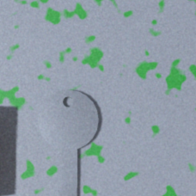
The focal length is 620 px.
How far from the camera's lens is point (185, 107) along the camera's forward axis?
0.240m

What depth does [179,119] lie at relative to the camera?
0.787 ft

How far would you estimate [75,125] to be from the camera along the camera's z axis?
0.773 feet

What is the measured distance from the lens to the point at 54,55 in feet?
0.789
